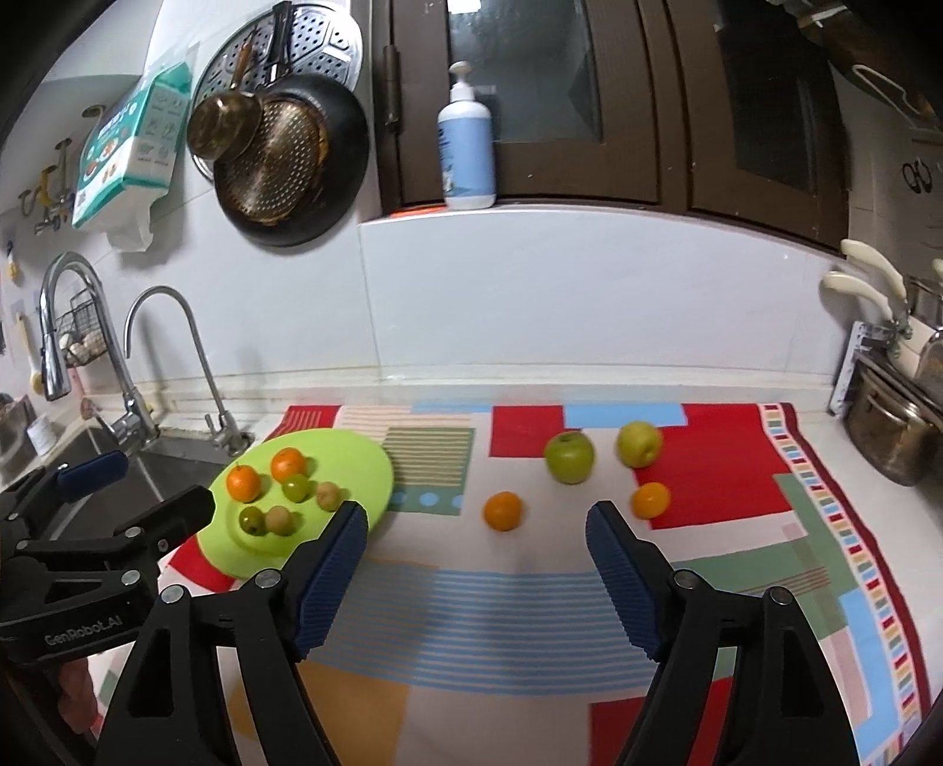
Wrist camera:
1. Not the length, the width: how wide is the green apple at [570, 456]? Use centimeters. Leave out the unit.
4.8
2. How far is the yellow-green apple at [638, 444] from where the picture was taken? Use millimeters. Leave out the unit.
332
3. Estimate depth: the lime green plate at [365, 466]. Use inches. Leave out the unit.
14.2
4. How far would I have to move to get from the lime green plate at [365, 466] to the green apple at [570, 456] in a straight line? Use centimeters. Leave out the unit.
20.5
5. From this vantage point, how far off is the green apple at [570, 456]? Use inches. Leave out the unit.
12.7
